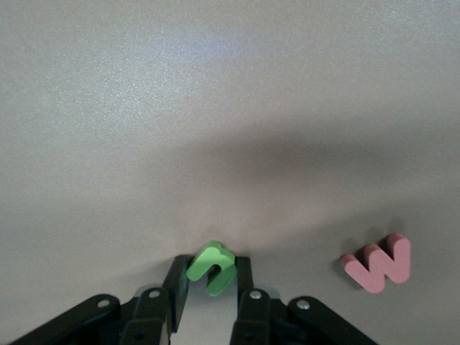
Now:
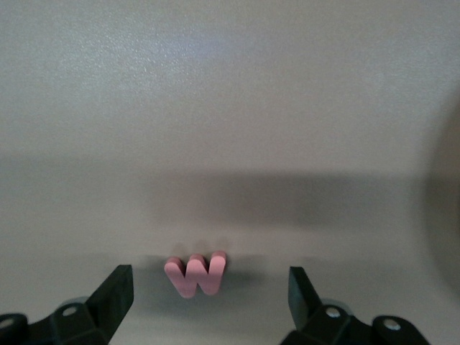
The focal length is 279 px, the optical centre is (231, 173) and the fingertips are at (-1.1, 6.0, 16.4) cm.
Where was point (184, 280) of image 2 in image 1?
[369, 275]
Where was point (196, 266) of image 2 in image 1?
[379, 256]
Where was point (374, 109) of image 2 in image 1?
out of view
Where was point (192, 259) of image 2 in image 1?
[373, 251]
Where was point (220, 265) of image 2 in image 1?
[405, 248]
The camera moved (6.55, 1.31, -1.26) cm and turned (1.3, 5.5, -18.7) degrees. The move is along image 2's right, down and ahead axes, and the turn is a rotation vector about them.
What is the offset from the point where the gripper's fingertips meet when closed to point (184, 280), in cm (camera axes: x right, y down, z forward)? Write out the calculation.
Same point in image 1: (369, 275)
Lens distortion: small
Corrected for the turn = (369, 275) rotated by (-1.3, -5.5, 18.7) degrees = (299, 312)
Shift in x = 299 - 184 = 115 px
Pixels from centre = 299 - 231 = 68 px
Depth = (focal length * move right - pixels from centre * move ahead) / shift = (279 * 6.55 - 68 * (-1.26)) / 115 = (1827.45 - (-85.68)) / 115 = 1913.13 / 115 = 16.6 cm
Right of the camera = (x - centre x) * depth / focal length = (184 - 231) * 16.6 / 279 = -2.8 cm
Down from the camera = (y - centre y) * depth / focal length = (280 - 173) * 16.6 / 279 = 6.4 cm
From the fingertips = (right, down, depth) - fingertips = (-2.8, 6.4, 16.6) - (-1.1, 6.0, 16.4) = (-1.7, 0.4, 0.2) cm
Would the fingertips close on that exact spot? yes
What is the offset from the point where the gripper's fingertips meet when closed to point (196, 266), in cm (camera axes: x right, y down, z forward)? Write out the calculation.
Same point in image 1: (379, 256)
Lens distortion: small
Corrected for the turn = (379, 256) rotated by (-1.3, -5.5, 18.7) degrees = (314, 297)
Shift in x = 314 - 196 = 118 px
Pixels from centre = 314 - 231 = 83 px
Depth = (focal length * move right - pixels from centre * move ahead) / shift = (279 * 6.55 - 83 * (-1.26)) / 118 = (1827.45 - (-104.58)) / 118 = 1932.03 / 118 = 16.4 cm
Right of the camera = (x - centre x) * depth / focal length = (196 - 231) * 16.4 / 279 = -2.1 cm
Down from the camera = (y - centre y) * depth / focal length = (266 - 173) * 16.4 / 279 = 5.5 cm
From the fingertips = (right, down, depth) - fingertips = (-2.1, 5.5, 16.4) - (-1.1, 6.0, 16.4) = (-1.0, -0.5, 0.0) cm
Would the fingertips close on that exact spot? yes
